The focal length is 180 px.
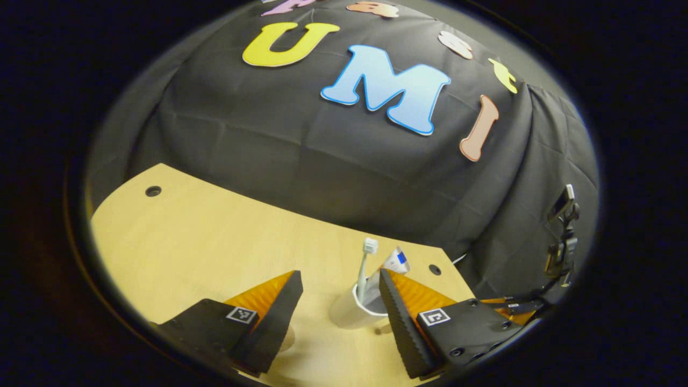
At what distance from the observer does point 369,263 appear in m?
0.40

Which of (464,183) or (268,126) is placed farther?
(464,183)

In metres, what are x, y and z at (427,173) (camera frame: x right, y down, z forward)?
(0.318, -0.097, 0.593)

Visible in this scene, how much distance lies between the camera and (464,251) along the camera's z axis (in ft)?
2.49

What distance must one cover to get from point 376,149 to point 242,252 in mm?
526

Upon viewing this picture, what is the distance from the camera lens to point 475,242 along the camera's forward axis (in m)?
0.68

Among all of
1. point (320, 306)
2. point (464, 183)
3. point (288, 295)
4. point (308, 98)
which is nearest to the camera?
point (288, 295)

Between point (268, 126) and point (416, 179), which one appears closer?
point (268, 126)

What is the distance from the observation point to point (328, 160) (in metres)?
0.57

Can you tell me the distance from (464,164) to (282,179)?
2.380 feet

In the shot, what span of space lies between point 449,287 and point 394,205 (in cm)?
41.5

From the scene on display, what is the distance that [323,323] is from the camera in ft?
0.66

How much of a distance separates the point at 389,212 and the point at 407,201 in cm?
8.8

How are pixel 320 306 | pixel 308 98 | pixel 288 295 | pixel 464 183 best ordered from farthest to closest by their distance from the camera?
1. pixel 464 183
2. pixel 308 98
3. pixel 320 306
4. pixel 288 295

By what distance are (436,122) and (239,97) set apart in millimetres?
727

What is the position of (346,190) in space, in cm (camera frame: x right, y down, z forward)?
(1.1, -2.1, 62.0)

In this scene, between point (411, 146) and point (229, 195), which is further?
point (411, 146)

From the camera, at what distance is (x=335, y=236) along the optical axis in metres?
0.45

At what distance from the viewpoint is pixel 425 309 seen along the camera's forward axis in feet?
0.23

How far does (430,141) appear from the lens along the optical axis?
54.4 centimetres

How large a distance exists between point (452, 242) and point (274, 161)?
36.77 inches

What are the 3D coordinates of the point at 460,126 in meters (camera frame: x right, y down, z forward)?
(0.458, -0.311, 0.501)

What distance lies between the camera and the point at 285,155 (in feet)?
1.82
